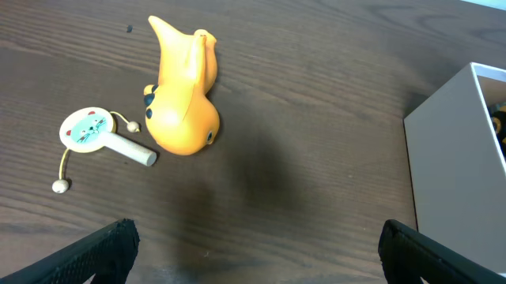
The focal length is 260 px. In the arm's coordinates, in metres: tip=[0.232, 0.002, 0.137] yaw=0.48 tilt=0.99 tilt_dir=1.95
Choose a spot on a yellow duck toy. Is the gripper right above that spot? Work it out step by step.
Yellow duck toy: pixel (182, 113)
Going straight down, the gripper lands at: (227, 264)
Offset right in the picture ≈ -0.048 m
Offset up in the picture ≈ 0.111 m
Picture right, in the arm's axes = (cos(yaw), sin(yaw)) = (cos(0.48), sin(0.48)) = (0.887, 0.462)
Picture up, in the arm's axes = (-sin(yaw), cos(yaw)) = (-0.462, 0.887)
Move = offset right × picture right + offset up × picture up = -0.048 × (0.887, 0.462) + 0.111 × (-0.462, 0.887) = (-0.094, 0.076) m
Goal = tip + move = (0.232, 0.002) + (-0.094, 0.076) = (0.138, 0.078) m
Length of the move = √((-0.094)² + 0.076²) = 0.121 m
Lined up (within 0.02 m)? 0.121 ≥ 0.02, so no
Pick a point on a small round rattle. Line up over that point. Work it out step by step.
Small round rattle: pixel (88, 126)
Going straight down, the gripper lands at: (227, 264)
Offset right in the picture ≈ -0.147 m
Offset up in the picture ≈ 0.124 m
Picture right, in the arm's axes = (cos(yaw), sin(yaw)) = (cos(0.48), sin(0.48)) = (0.887, 0.462)
Picture up, in the arm's axes = (-sin(yaw), cos(yaw)) = (-0.462, 0.887)
Move = offset right × picture right + offset up × picture up = -0.147 × (0.887, 0.462) + 0.124 × (-0.462, 0.887) = (-0.188, 0.042) m
Goal = tip + move = (0.232, 0.002) + (-0.188, 0.042) = (0.044, 0.044) m
Length of the move = √((-0.188)² + 0.042²) = 0.193 m
Lined up already (within 0.02 m)? 0.193 ≥ 0.02, so no
